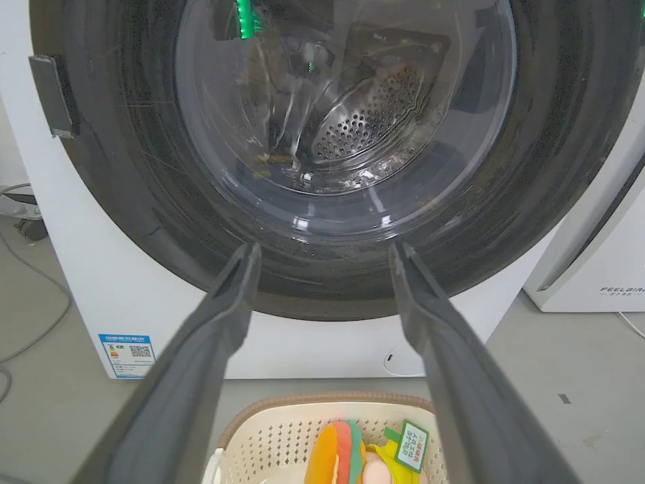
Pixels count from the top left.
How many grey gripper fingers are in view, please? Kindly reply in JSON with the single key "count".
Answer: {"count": 2}
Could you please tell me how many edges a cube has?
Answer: Twelve edges.
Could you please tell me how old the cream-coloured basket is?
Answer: I'm sorry, but the basket's age can't be told from the photo.
I need to know which is nearer the camera, the surface at (612, 172) or the surface at (330, 41).
Answer: The surface at (330, 41).
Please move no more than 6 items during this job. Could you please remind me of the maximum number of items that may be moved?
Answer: No more than 6 items may be moved.
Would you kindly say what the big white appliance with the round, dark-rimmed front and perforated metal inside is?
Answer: It is a front-loading washing machine.
